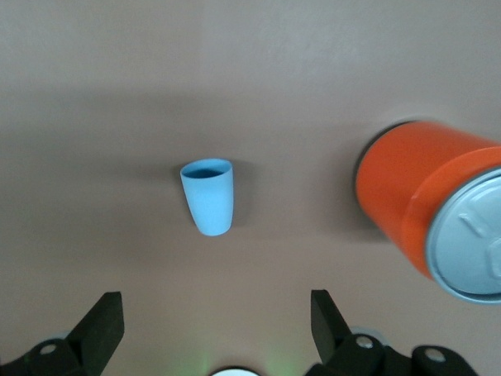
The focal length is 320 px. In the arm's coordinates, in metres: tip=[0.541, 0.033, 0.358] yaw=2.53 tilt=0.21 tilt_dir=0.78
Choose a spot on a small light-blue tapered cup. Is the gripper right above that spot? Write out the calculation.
Small light-blue tapered cup: at (208, 197)
Going straight down, the gripper lands at: (237, 143)
Error right in the image ≈ -0.040 m
Error up in the image ≈ -0.065 m
Image right, in the arm's axes = (cos(yaw), sin(yaw)) = (cos(2.53), sin(2.53)) = (-0.819, 0.574)
Image up, in the arm's axes = (-sin(yaw), cos(yaw)) = (-0.574, -0.819)
Move = error right × image right + error up × image up = -0.040 × (-0.819, 0.574) + (-0.065) × (-0.574, -0.819) = (0.070, 0.030) m
Goal = tip + move = (0.541, 0.033) + (0.070, 0.030) = (0.611, 0.063) m
Distance to move = √(0.070² + 0.030²) = 0.076 m
Lined up (within 0.02 m)? 0.076 ≥ 0.02, so no
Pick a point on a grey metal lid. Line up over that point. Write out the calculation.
Grey metal lid: at (440, 220)
Going straight down, the gripper lands at: (237, 143)
Error right in the image ≈ 0.213 m
Error up in the image ≈ -0.037 m
Image right, in the arm's axes = (cos(yaw), sin(yaw)) = (cos(2.53), sin(2.53)) = (-0.819, 0.574)
Image up, in the arm's axes = (-sin(yaw), cos(yaw)) = (-0.574, -0.819)
Move = error right × image right + error up × image up = 0.213 × (-0.819, 0.574) + (-0.037) × (-0.574, -0.819) = (-0.153, 0.153) m
Goal = tip + move = (0.541, 0.033) + (-0.153, 0.153) = (0.388, 0.186) m
Distance to move = √((-0.153)² + 0.153²) = 0.216 m
Already lined up (within 0.02 m)? 0.216 ≥ 0.02, so no
